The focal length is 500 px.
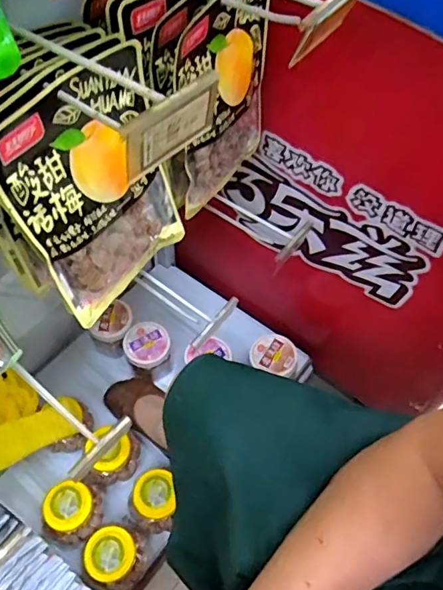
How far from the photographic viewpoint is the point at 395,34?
0.520m

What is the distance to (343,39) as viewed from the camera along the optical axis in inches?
21.99

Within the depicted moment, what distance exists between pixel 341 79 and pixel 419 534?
497mm

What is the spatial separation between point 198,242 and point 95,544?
0.654 m

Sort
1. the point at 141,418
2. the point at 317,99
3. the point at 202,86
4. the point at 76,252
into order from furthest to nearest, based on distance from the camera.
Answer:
the point at 141,418, the point at 317,99, the point at 76,252, the point at 202,86

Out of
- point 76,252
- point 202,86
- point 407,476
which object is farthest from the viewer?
point 76,252

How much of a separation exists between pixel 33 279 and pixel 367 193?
17.61 inches

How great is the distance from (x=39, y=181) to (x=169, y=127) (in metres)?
0.149

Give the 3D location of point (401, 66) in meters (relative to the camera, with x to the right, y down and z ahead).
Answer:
(0.196, -0.250, 0.547)

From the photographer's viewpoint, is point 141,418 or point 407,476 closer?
point 407,476

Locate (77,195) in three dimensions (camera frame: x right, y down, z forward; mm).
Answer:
(-125, -87, 430)

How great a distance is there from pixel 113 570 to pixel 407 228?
0.648m

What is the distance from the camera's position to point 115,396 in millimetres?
982

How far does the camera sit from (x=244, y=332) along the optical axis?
110.3 cm

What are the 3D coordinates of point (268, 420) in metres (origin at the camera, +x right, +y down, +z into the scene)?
(0.042, 0.113, 0.450)

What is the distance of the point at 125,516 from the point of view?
0.861m

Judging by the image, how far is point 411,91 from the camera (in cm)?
56.6

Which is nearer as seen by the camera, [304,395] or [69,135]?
[69,135]

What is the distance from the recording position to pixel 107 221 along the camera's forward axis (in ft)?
1.548

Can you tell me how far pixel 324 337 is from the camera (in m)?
1.036

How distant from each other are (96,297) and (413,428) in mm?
328

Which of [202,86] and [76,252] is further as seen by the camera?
[76,252]

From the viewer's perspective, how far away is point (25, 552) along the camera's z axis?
27.92 inches
